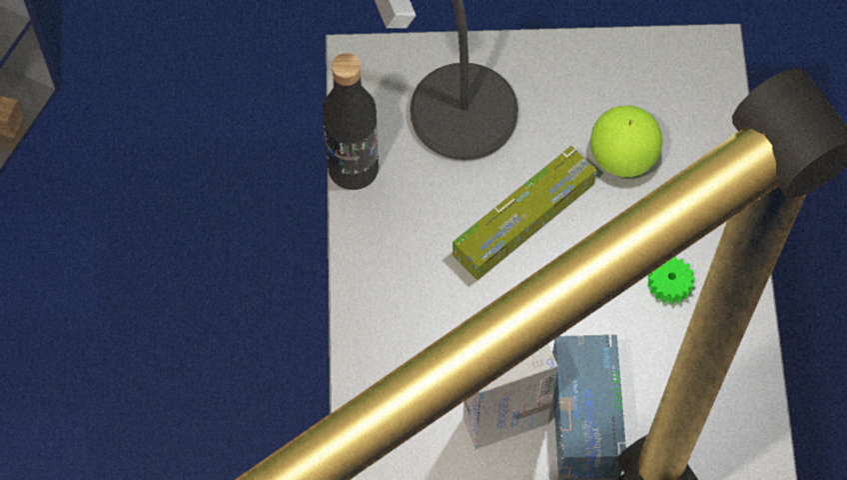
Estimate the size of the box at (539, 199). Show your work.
Physical size: about 19.0 cm
Edge pixels: (462, 263), (587, 160)
Apparent size = sqrt((587 - 462)^2 + (263 - 160)^2) = 162 px
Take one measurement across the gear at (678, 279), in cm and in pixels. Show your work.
Physical size: about 5.3 cm
Edge pixels: (655, 295), (692, 270)
Apparent size = sqrt((692 - 655)^2 + (295 - 270)^2) = 45 px
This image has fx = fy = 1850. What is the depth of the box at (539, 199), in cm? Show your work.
Depth = focal length * physical size / apparent size = 1850 * 19.0 / 162 = 217.0 cm
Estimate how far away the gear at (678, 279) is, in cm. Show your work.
Depth = focal length * physical size / apparent size = 1850 * 5.3 / 45 = 217.9 cm
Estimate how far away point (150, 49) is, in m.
3.091
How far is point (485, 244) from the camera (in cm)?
208.5
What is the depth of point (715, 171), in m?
1.242
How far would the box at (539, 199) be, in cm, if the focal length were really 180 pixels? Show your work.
Depth = focal length * physical size / apparent size = 180 * 19.0 / 162 = 21.1 cm
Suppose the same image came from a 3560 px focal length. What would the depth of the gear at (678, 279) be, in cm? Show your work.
Depth = focal length * physical size / apparent size = 3560 * 5.3 / 45 = 419.3 cm
